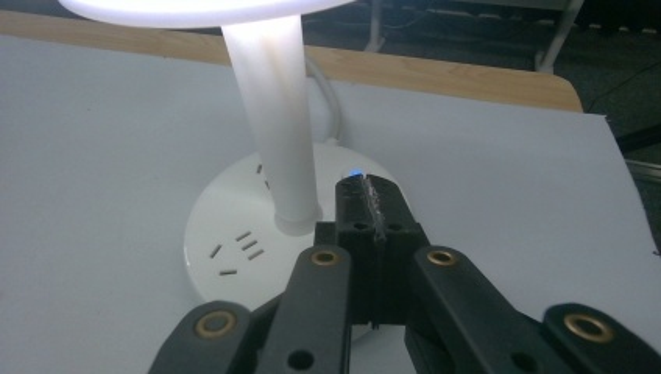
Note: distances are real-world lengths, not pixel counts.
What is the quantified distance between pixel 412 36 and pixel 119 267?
1625mm

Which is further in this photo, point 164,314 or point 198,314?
point 164,314

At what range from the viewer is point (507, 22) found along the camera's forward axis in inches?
63.44

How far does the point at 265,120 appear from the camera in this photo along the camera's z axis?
11.5 cm

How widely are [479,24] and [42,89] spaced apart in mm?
1772

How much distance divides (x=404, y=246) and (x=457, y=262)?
0.012 m

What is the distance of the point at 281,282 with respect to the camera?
0.481ft

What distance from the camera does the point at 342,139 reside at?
254 mm

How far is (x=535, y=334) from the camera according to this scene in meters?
0.051

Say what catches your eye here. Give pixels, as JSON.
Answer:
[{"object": "small blue light", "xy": [356, 172]}]

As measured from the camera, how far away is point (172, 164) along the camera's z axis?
0.792 feet

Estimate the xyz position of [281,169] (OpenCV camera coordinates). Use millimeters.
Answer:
(-19, -7, 134)

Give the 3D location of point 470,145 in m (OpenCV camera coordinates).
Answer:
(0.102, -0.030, 0.246)

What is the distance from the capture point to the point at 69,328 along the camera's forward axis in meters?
0.166

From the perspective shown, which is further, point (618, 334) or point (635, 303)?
point (635, 303)

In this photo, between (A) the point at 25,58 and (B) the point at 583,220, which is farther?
(A) the point at 25,58

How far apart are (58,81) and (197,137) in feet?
0.589

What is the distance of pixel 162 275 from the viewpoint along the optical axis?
0.604 ft
